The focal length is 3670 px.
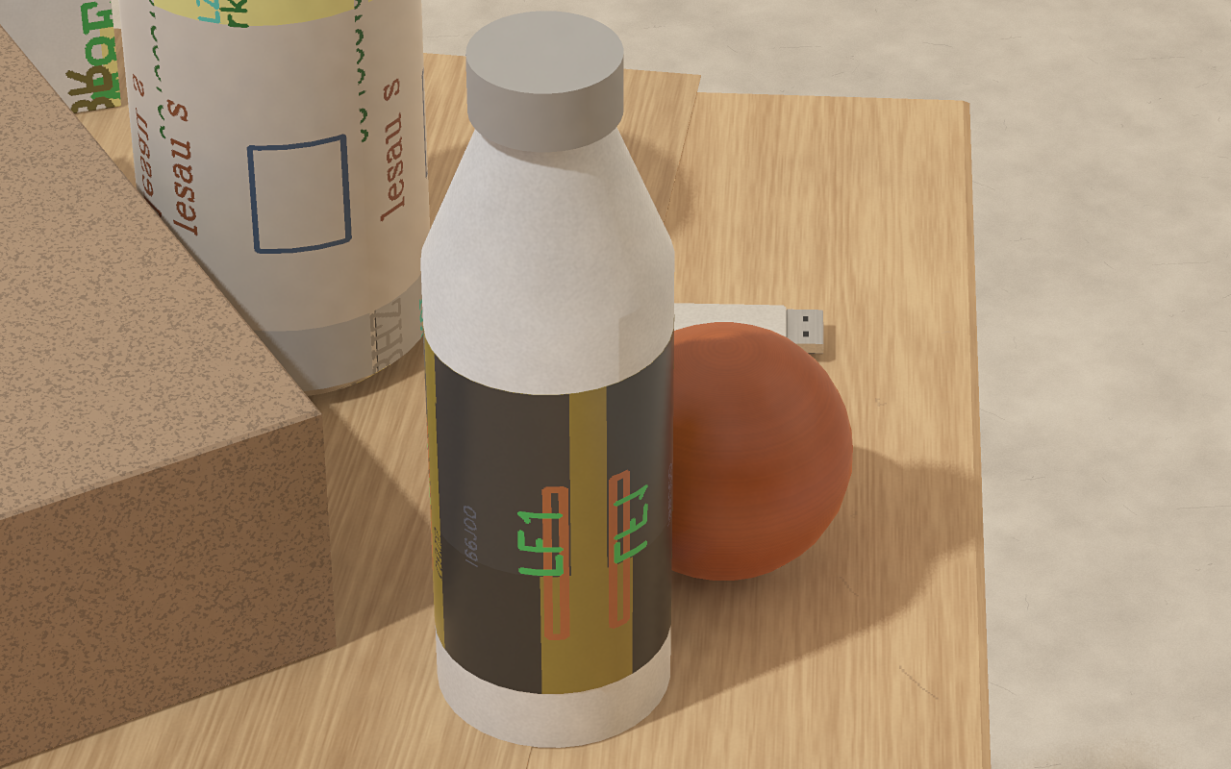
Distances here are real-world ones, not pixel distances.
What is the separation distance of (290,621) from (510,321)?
4.39 inches

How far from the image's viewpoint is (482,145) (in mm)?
703

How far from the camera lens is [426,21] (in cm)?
234.6

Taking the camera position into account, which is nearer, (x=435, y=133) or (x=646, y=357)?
(x=646, y=357)

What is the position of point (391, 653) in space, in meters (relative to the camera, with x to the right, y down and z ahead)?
(-0.048, 0.058, 0.794)

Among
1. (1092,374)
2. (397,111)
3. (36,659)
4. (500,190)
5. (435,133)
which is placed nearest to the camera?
(500,190)

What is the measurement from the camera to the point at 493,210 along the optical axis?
702 mm

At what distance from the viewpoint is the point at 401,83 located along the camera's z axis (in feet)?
2.72

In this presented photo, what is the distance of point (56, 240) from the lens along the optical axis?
0.81m

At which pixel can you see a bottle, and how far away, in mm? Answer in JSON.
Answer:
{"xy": [549, 398], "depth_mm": 715}

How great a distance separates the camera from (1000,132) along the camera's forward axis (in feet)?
7.35

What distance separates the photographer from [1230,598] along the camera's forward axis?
188.7 cm

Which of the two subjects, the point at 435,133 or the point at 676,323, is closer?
the point at 676,323

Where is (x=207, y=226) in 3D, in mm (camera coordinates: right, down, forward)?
(-93, -36, 835)

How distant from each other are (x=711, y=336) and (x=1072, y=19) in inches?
62.78

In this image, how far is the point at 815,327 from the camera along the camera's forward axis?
0.88 meters

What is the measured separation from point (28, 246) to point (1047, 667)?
1109mm

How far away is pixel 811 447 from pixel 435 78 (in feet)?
0.78
